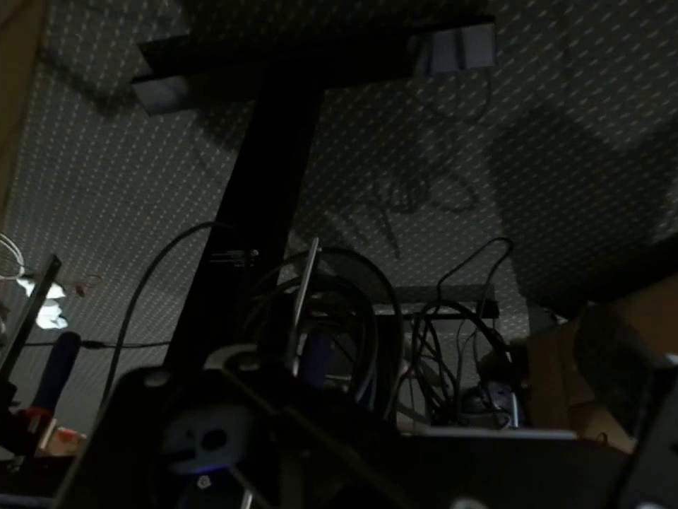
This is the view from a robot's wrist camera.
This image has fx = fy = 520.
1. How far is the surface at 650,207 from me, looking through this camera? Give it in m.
Roughly 1.065 meters.
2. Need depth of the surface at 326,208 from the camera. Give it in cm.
Roughly 119.9 centimeters.
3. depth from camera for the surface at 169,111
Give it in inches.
Roughly 40.6 inches.
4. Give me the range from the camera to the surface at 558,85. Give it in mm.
Roughly 873 millimeters.
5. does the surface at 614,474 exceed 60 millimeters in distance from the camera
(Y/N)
Y.
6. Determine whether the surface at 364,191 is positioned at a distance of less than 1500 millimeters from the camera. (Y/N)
Y.
